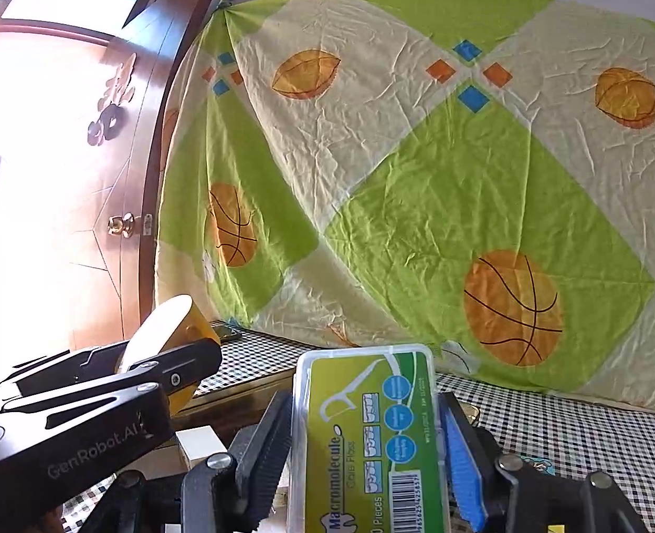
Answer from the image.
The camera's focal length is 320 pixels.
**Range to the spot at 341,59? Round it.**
20 inches

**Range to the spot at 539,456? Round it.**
10 inches

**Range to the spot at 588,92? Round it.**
13 inches

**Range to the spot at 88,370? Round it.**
5 inches

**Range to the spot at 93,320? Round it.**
35 inches

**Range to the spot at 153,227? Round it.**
29 inches

